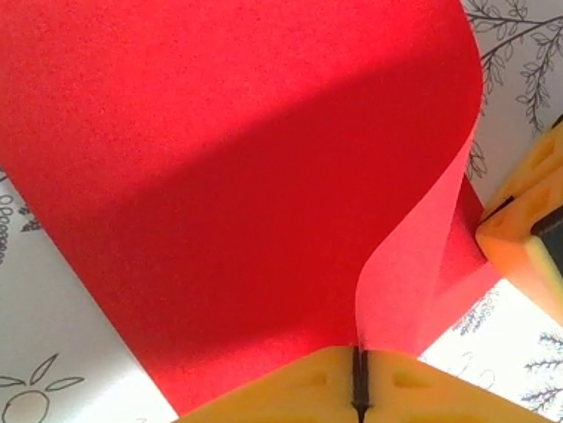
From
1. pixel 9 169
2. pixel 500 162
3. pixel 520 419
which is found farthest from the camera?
pixel 500 162

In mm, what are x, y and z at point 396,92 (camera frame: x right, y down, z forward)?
(31, -32, 153)

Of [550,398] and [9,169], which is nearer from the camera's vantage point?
[9,169]

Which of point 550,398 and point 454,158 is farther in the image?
point 550,398

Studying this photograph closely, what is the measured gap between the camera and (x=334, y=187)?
0.15 m

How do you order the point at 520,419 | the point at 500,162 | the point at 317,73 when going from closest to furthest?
1. the point at 520,419
2. the point at 317,73
3. the point at 500,162

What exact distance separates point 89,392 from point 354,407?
79 mm

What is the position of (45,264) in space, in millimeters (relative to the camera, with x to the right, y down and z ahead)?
(-49, 11, 127)

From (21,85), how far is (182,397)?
0.08m

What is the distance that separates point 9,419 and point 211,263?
1.97 inches

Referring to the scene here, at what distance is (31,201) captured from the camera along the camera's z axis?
0.12 metres

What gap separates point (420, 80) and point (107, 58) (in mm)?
81

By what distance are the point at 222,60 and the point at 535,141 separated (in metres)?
0.10

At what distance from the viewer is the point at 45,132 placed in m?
0.12

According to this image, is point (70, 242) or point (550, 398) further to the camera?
point (550, 398)

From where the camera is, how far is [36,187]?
0.411ft

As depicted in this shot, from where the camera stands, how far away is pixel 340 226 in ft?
0.48

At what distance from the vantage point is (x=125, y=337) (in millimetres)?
133

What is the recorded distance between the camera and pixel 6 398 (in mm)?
126

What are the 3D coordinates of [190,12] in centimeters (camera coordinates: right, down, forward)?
(-2.1, -4.6, 13.4)

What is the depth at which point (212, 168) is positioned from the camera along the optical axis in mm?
137

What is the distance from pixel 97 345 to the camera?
0.431 ft
